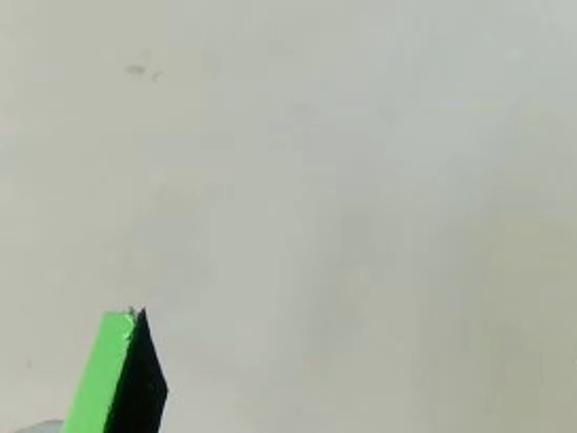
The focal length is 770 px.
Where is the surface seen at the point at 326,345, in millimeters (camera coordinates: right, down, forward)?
(19, 67, 391)

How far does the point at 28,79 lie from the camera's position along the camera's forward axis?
413 millimetres

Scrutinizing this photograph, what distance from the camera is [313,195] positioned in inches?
14.86

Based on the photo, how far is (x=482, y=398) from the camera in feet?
1.224

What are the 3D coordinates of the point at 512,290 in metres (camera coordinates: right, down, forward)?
(0.107, 0.037, 0.358)

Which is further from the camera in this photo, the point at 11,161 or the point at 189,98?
the point at 11,161

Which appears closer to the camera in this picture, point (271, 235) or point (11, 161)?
point (271, 235)

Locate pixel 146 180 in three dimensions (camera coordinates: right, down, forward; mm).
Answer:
(-75, -18, 403)

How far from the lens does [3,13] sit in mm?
410

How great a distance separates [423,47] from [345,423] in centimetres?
19.8

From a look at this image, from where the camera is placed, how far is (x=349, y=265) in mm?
379

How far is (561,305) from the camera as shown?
1.157 feet

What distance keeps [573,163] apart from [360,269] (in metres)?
0.116

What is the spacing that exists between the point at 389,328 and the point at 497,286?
0.058 metres

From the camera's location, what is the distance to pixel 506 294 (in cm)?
35.9

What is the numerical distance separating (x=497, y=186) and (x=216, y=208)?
0.465 feet

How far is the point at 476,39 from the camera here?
0.340m

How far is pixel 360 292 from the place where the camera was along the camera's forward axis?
38.1 cm

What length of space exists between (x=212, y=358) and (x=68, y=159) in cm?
13.4

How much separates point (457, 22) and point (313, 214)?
0.383 feet
